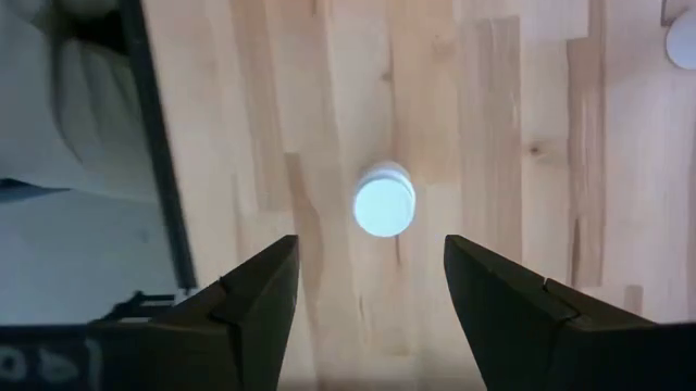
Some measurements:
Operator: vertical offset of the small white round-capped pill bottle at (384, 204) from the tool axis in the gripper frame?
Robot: Down 0.024 m.
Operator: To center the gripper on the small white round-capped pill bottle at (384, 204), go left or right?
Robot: Right.
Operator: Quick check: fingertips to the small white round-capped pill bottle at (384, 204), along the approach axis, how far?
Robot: Approximately 0.101 m.
